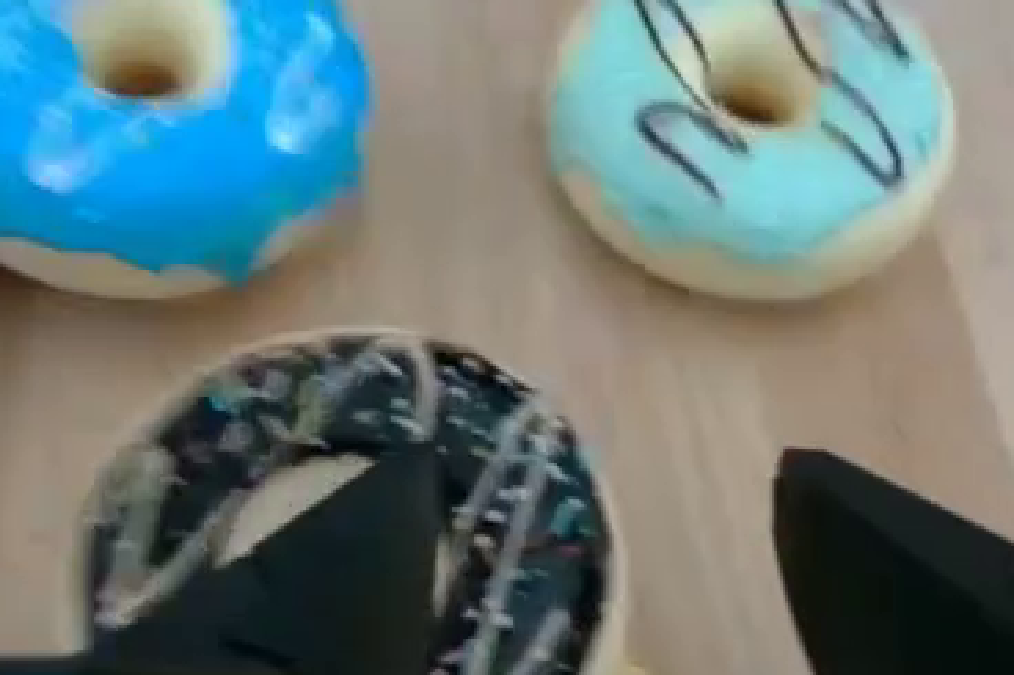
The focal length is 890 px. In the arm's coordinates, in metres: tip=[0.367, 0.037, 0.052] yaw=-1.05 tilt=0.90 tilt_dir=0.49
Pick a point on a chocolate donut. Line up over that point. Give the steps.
Chocolate donut: pixel (530, 546)
Going straight down, the gripper lands at: (584, 533)
Gap right in the picture: about -0.007 m
Gap up in the picture: about -0.002 m
Picture right, in the arm's axes = (cos(yaw), sin(yaw)) = (cos(-1.05), sin(-1.05)) = (0.498, -0.867)
Picture up, in the arm's axes = (-sin(yaw), cos(yaw)) = (0.867, 0.498)
Move = gap right * picture right + gap up * picture up = -0.007 * (0.498, -0.867) + (-0.002) * (0.867, 0.498) = (-0.005, 0.005) m
New position = tip + move = (0.367, 0.037) + (-0.005, 0.005) = (0.362, 0.042) m
Distance to move = sqrt((-0.005)^2 + 0.005^2) = 0.007 m
Lined up already (within 0.02 m)? 0.007 < 0.02, so yes
